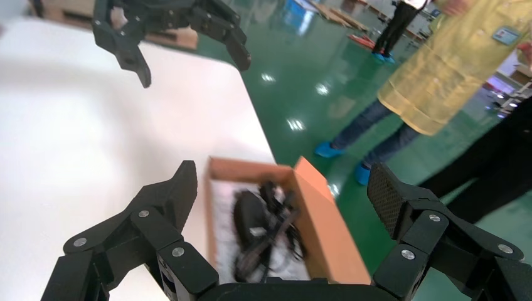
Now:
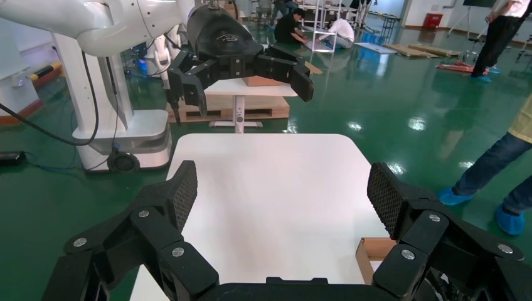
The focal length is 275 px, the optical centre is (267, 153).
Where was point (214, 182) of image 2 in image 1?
[57, 81]
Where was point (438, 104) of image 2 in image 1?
[343, 72]
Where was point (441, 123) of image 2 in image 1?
[340, 90]
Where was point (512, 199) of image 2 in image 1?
[369, 156]
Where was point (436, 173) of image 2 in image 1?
[322, 130]
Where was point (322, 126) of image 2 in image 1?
hidden
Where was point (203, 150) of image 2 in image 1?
[51, 44]
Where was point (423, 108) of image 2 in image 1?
[331, 73]
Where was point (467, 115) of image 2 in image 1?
[360, 85]
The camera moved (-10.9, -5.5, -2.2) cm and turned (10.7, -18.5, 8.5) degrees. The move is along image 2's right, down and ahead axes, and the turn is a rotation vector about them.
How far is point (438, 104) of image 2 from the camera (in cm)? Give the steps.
Match in image 1: (343, 72)
Lens distortion: small
Without the rotation = (343, 72) rotated by (-10.7, 18.5, -8.5) degrees = (434, 100)
Disparity in x = 434 - 438 = -4 px, too small to triangulate
Depth: about 304.0 cm
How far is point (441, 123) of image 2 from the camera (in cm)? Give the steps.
Match in image 1: (340, 90)
Lens distortion: small
Without the rotation = (340, 90) rotated by (-10.7, 18.5, -8.5) degrees = (435, 119)
Disparity in x = 435 - 441 = -6 px, too small to triangulate
Depth: about 264.7 cm
